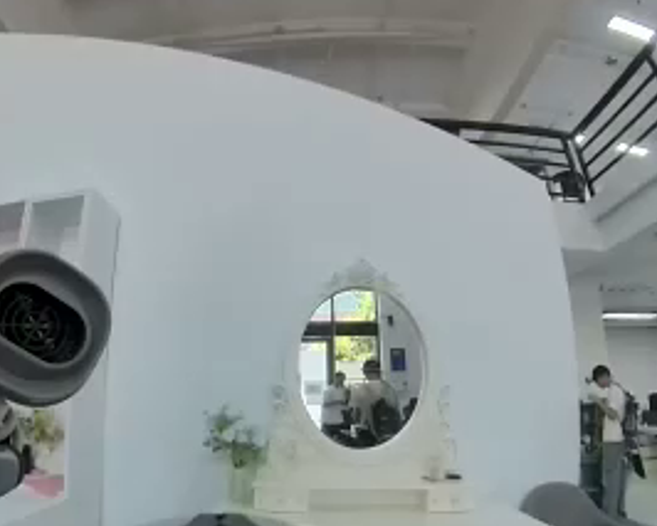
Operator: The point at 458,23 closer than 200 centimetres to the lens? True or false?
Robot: false
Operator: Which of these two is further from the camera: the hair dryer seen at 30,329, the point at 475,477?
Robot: the point at 475,477
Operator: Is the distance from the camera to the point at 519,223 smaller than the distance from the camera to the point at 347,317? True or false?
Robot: false
